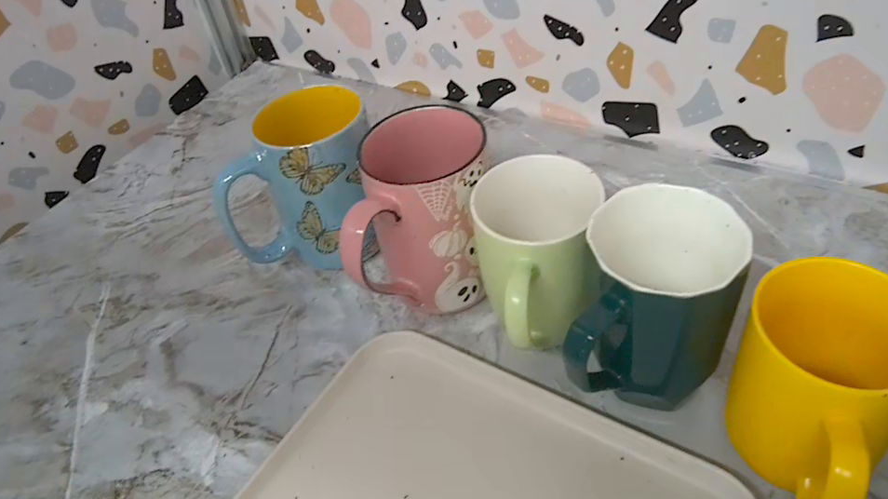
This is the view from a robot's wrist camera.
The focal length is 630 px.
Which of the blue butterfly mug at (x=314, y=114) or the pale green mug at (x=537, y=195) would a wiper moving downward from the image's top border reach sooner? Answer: the blue butterfly mug
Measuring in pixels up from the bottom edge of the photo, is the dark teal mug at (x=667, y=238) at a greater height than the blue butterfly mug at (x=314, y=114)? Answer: no
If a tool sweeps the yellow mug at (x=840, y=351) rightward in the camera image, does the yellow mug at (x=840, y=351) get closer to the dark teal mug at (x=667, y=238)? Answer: no
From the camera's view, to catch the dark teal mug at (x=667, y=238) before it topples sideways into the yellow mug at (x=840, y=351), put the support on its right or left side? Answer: right
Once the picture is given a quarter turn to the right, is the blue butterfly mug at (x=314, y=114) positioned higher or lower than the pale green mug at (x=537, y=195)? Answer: higher
